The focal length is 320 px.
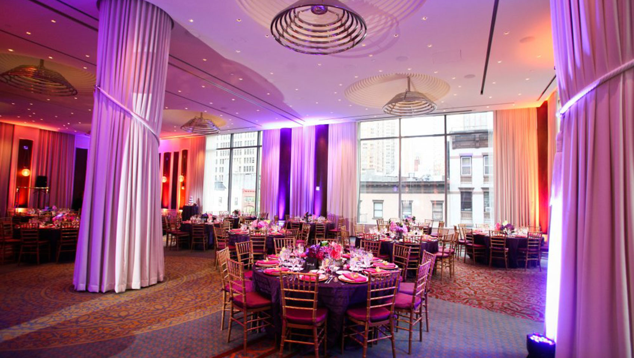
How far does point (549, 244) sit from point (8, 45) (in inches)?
427

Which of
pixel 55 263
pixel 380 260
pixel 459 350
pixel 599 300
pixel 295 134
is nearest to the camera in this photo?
pixel 599 300

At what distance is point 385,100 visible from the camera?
447 inches

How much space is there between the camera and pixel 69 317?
439 centimetres

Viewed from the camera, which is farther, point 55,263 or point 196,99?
point 196,99

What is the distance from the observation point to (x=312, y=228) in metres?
11.7

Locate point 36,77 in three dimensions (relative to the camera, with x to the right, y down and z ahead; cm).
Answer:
(-697, -254, 799)

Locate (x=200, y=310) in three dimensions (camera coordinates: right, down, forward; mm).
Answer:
(-1741, 1952, 4785)

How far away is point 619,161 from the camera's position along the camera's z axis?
7.06 feet

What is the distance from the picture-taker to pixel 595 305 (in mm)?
2184

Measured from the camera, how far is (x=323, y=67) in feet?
26.7

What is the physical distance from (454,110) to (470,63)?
4178 mm

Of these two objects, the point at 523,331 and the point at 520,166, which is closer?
the point at 523,331

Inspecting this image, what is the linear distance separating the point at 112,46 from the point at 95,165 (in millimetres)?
2094

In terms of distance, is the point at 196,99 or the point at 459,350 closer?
the point at 459,350

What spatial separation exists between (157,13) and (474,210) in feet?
38.6

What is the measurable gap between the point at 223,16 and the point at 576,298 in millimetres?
6395

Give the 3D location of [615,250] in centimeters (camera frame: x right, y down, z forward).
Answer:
(198, 47, 213)

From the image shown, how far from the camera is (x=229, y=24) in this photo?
6.19 metres

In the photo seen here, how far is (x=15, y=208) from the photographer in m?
14.9

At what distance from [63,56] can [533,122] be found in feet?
46.2

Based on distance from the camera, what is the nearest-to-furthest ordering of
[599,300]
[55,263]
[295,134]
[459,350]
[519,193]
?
[599,300]
[459,350]
[55,263]
[519,193]
[295,134]

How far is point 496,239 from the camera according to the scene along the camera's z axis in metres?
8.21
